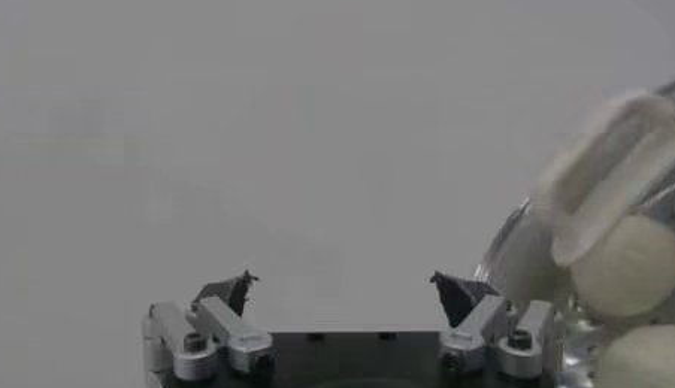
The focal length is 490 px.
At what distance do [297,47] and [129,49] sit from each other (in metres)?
0.173

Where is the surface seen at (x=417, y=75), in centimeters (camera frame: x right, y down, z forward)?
(8.1, -12.0, 49.6)

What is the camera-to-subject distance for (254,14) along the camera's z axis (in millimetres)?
483

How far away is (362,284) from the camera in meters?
0.521

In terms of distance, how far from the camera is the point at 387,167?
507 mm

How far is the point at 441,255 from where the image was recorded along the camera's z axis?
52.2 cm

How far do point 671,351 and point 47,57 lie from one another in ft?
1.788

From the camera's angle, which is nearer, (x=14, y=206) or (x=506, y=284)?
(x=506, y=284)

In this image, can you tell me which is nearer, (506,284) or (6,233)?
(506,284)

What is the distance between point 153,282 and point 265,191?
0.506 feet

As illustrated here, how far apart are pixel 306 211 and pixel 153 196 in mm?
162

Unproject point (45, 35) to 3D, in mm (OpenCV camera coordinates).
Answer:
(-295, -160, 474)

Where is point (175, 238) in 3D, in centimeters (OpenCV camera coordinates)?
(-17.1, 4.6, 51.2)

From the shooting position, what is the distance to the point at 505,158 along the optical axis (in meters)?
0.512

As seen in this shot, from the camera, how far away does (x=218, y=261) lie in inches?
20.23

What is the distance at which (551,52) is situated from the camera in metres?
0.498

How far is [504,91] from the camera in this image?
0.502 meters

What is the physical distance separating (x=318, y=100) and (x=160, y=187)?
0.615ft

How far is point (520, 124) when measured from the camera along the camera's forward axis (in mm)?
508

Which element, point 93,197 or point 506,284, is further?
point 93,197
